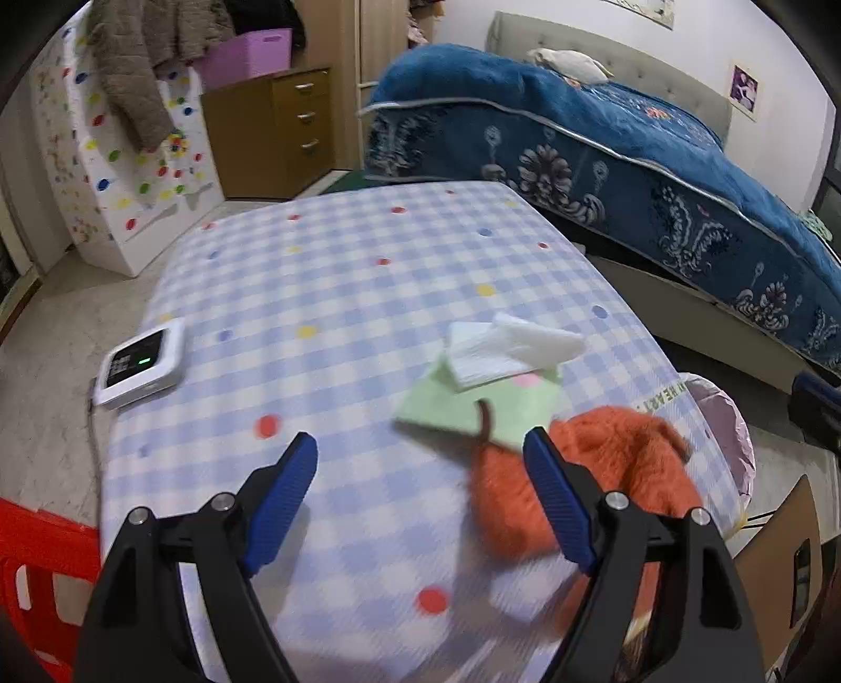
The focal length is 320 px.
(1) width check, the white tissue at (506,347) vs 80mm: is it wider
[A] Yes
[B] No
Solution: [B] No
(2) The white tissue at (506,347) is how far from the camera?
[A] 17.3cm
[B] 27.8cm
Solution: [A] 17.3cm
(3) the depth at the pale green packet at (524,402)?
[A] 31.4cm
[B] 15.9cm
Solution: [B] 15.9cm
